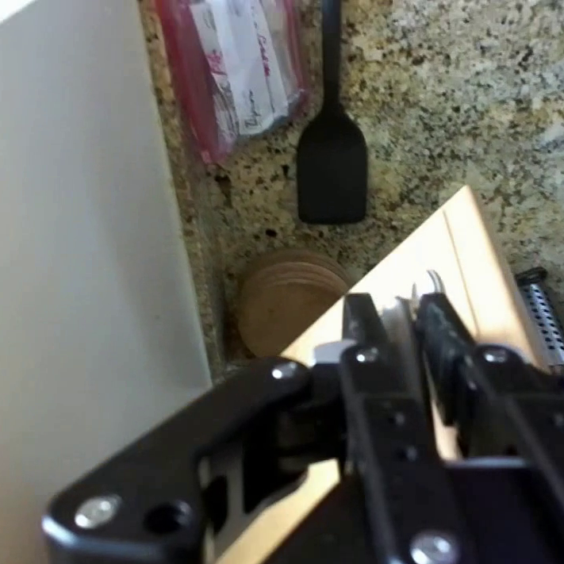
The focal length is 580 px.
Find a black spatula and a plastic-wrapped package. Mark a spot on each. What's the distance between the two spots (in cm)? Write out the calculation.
Black spatula: pixel (332, 143), depth: about 78.2 cm
Plastic-wrapped package: pixel (230, 38), depth: about 63.5 cm
Offset in the image plane: about 14.5 cm
Depth offset = 78.2 - 63.5 = 14.7 cm
Straight-line distance = sqrt(offset in the image plane^2 + depth offset^2) = sqrt(14.5^2 + 14.7^2) = 20.6 cm
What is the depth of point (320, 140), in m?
0.78
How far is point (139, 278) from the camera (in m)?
0.61
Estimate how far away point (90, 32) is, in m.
0.50
